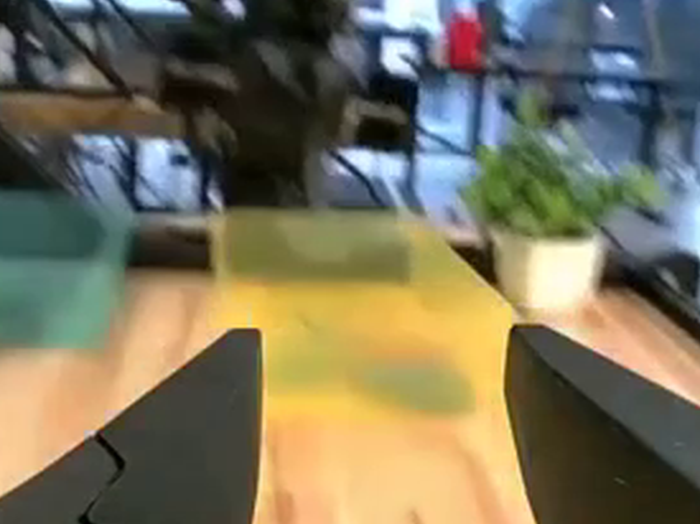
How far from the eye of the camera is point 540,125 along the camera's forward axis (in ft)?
2.369

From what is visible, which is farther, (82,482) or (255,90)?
(255,90)

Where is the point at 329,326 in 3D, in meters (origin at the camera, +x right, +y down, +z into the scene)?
(-0.017, 0.051, 0.658)

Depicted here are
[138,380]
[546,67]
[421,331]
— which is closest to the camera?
[138,380]

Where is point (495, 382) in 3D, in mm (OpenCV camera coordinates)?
(95, 79, 551)

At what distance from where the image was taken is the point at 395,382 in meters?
0.528

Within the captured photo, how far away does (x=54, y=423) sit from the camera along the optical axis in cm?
48.8

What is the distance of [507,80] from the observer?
15.671ft

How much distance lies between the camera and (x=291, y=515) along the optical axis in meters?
0.423

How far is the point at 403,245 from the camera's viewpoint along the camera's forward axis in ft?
2.507

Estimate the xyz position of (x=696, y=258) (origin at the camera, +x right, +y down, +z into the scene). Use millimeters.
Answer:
(329, -4, 799)

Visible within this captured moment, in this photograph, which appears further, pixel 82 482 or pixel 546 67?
pixel 546 67

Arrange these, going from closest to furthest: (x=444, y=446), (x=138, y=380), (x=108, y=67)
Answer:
(x=444, y=446) → (x=138, y=380) → (x=108, y=67)

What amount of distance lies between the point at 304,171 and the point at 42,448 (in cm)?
35.9

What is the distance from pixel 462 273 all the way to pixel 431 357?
0.069m

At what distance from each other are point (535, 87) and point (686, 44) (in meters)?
0.886

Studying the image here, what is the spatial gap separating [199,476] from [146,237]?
735 millimetres

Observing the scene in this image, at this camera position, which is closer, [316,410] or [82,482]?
[82,482]

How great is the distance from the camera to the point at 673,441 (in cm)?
7.7

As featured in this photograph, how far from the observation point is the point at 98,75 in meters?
1.975

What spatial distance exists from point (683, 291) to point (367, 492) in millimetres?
467

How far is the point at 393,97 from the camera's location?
23.99 inches

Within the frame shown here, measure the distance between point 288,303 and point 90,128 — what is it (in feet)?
3.961
